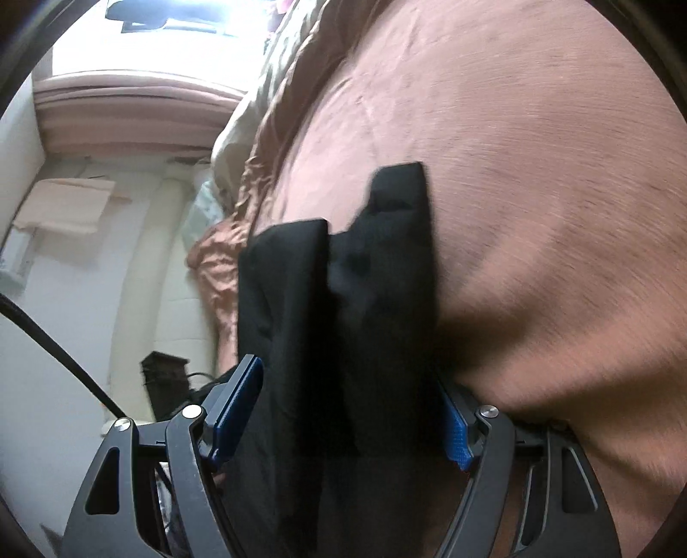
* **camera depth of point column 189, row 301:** 4.2 feet
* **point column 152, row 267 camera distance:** 4.1 feet
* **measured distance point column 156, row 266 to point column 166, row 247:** 0.4 feet
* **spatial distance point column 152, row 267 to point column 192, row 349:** 1.8 feet
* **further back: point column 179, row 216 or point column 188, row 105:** point column 179, row 216
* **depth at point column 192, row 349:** 3.9 feet
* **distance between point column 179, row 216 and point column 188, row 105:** 2.4 feet
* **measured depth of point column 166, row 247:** 4.4 feet
